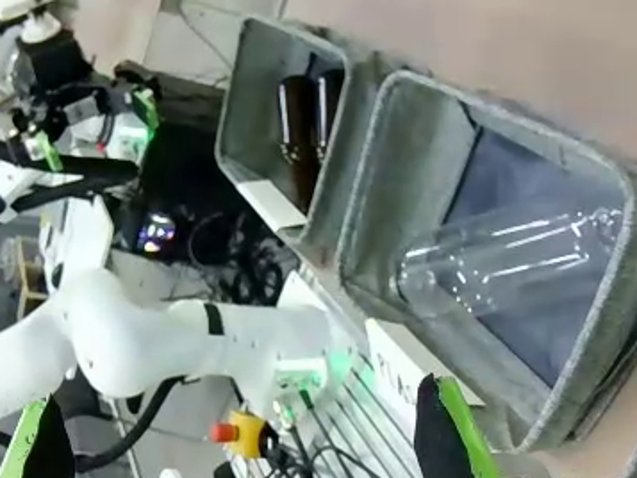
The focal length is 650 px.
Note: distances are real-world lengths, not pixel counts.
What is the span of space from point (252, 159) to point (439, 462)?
0.844m

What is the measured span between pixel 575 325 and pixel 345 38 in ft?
1.680

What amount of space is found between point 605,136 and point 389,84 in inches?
7.67

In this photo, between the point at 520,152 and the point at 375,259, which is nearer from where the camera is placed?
the point at 520,152

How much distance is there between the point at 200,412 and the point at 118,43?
1619 millimetres

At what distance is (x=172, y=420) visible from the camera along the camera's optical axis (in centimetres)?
289.1

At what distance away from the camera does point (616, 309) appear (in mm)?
392

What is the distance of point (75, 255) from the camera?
6.445ft

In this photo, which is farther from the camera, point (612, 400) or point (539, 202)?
point (539, 202)

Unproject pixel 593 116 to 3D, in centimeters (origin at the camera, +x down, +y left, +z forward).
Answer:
(-10.2, -23.5, 51.4)

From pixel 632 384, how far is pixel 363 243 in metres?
0.292

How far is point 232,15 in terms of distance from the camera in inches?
75.22

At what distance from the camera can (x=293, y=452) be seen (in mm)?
989

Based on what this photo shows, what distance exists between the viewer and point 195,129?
1.949 metres

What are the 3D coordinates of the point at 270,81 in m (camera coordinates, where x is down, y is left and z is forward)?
(-0.222, 0.064, 0.898)

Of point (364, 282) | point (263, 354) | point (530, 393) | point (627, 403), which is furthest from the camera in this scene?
point (263, 354)

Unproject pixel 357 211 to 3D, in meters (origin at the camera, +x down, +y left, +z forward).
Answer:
(-0.026, -0.038, 0.625)

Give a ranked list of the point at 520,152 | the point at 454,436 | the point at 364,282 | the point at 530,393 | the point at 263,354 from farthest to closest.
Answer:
1. the point at 263,354
2. the point at 364,282
3. the point at 520,152
4. the point at 530,393
5. the point at 454,436

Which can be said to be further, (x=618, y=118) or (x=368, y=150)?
(x=368, y=150)

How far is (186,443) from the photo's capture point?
9.029 ft

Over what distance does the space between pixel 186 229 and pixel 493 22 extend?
2017 millimetres

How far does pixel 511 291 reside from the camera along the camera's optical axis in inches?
21.93

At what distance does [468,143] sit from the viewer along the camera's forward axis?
0.614 meters
